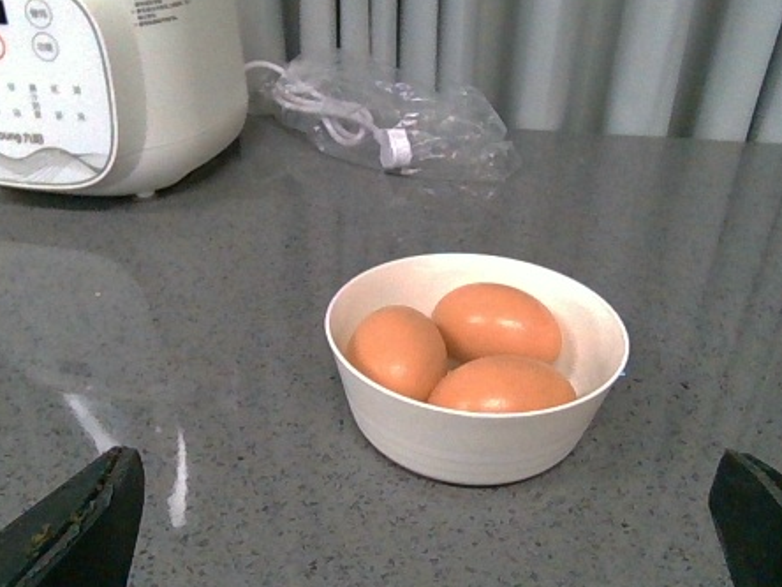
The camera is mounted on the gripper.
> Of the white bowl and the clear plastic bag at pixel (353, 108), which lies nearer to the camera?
The white bowl
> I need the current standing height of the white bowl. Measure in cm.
4.6 cm
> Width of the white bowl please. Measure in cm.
10.2 cm
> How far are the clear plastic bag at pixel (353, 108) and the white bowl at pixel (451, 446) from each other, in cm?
40.9 cm
